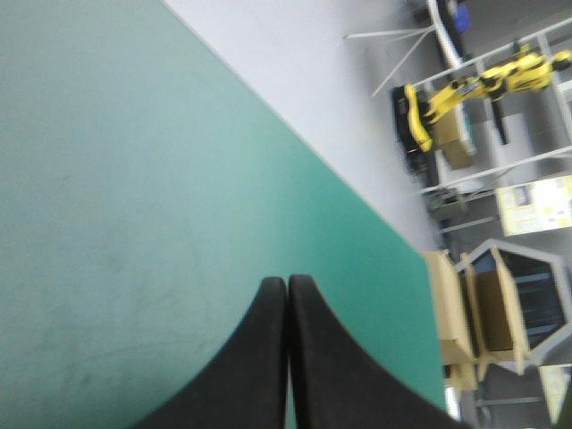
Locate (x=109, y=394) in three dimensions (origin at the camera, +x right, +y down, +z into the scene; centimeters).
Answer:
(-12.3, 14.5, 31.9)

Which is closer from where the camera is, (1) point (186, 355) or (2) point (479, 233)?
(1) point (186, 355)

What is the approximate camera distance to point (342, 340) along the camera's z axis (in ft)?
0.274

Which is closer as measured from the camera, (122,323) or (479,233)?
(122,323)

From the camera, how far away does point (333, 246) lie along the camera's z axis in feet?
2.281

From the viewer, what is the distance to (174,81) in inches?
18.61

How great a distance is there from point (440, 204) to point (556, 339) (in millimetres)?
1599

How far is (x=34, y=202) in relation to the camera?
12.10 inches

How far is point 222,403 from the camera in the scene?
64 mm

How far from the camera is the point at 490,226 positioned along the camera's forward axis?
13.797 feet

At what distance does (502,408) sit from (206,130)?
12.221 ft

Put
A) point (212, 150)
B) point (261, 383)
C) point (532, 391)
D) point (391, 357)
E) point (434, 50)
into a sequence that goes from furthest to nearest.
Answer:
point (434, 50), point (532, 391), point (391, 357), point (212, 150), point (261, 383)

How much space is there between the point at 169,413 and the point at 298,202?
1.885 feet

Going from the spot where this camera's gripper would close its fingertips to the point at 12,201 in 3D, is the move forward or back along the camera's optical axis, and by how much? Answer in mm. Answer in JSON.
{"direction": "forward", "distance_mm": 175}

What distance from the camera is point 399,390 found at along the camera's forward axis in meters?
0.068

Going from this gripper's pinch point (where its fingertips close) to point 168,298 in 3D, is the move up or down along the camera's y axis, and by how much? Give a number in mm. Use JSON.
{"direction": "down", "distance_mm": 62}

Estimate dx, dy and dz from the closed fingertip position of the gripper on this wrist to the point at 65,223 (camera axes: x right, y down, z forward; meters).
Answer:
(-0.159, -0.009, 0.203)

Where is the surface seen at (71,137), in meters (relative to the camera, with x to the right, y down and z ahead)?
(-0.164, -0.043, 0.346)

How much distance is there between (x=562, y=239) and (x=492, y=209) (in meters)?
0.627

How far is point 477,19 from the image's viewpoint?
14.255 ft

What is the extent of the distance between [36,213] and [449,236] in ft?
14.696

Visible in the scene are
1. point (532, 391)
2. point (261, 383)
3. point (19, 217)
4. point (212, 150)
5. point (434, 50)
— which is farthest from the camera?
point (434, 50)

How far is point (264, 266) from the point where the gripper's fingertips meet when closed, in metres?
0.406

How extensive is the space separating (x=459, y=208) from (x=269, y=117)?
4.070 m

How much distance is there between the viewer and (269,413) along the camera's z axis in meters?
0.061

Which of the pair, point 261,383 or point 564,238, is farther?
point 564,238

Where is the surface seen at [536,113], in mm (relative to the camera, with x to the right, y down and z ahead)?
(2311, -715, 4060)
